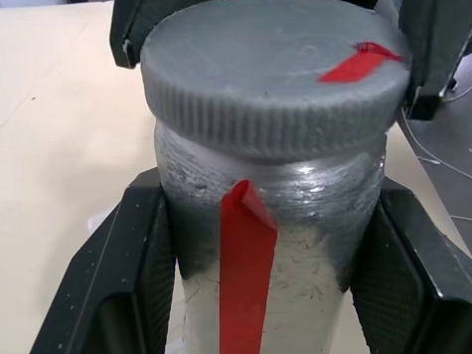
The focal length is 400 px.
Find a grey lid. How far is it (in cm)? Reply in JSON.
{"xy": [234, 66], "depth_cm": 6.2}
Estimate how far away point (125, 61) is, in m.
0.075
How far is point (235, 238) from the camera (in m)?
0.065
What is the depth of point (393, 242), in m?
0.067
